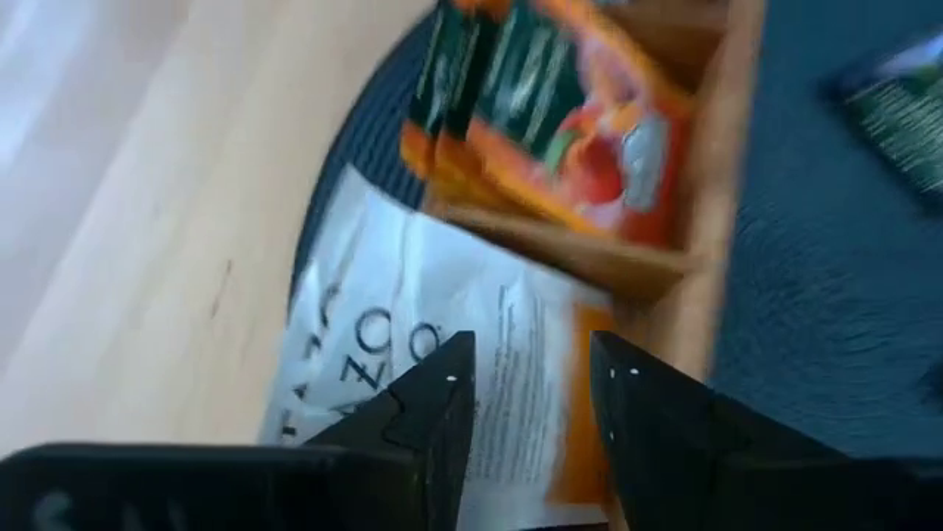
State whether the white sachet near (x=428, y=325) appears left or right of the gripper.
Left
Give me the depth of the white sachet near (x=428, y=325). Measure in centimetres.
10.6 cm
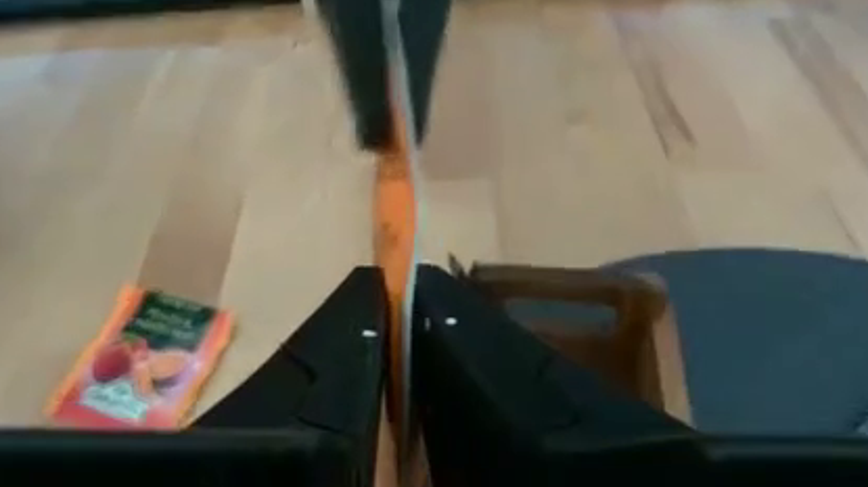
State whether the orange sachet appears left or right of the gripper.
Left
Give me the depth of the orange sachet. Measure in centimetres.
31.9 cm
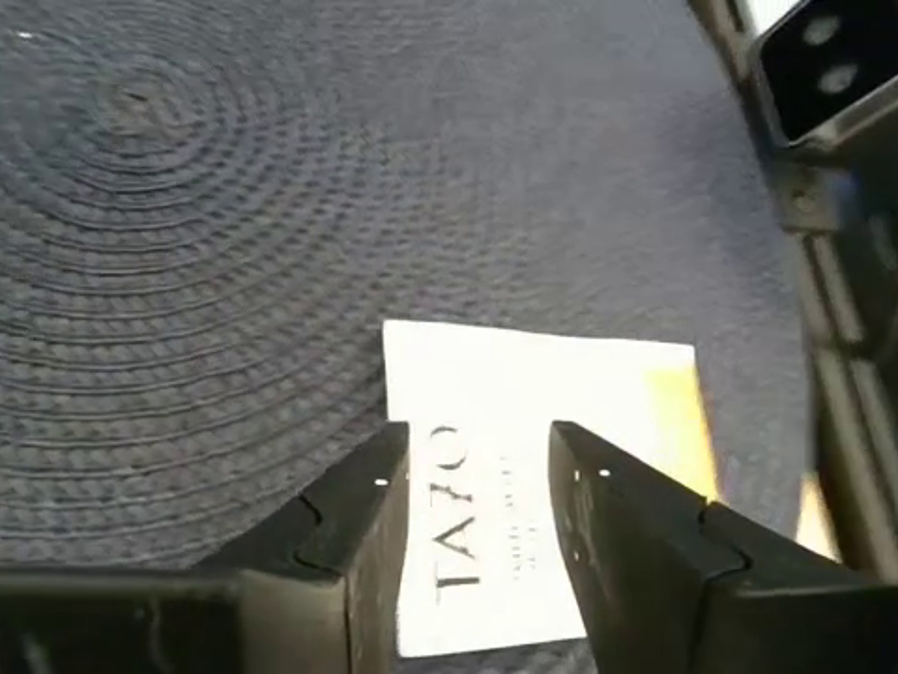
State whether the white-and-orange tea sachet near (x=539, y=405) appears left or right of the gripper.
Right
Give me the depth of the white-and-orange tea sachet near (x=539, y=405). Measure in centimetres.
14.0 cm
